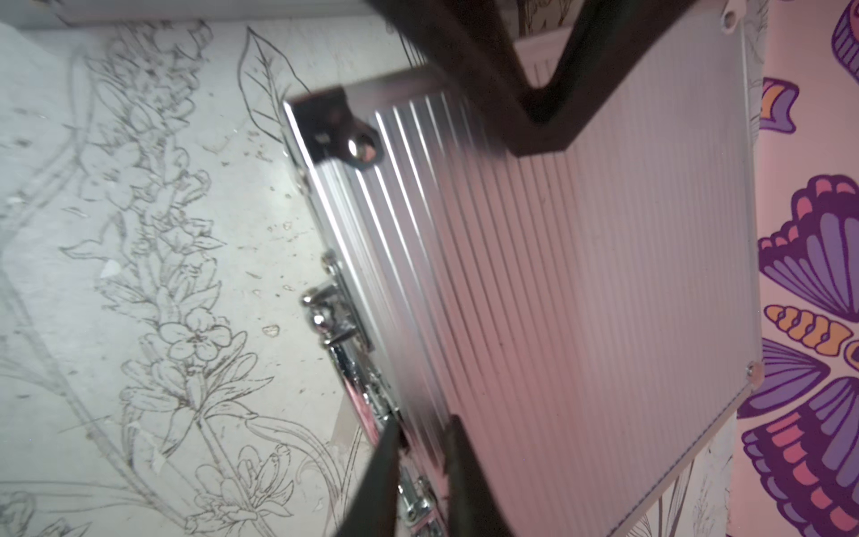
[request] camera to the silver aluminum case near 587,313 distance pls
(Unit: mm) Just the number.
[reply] 117
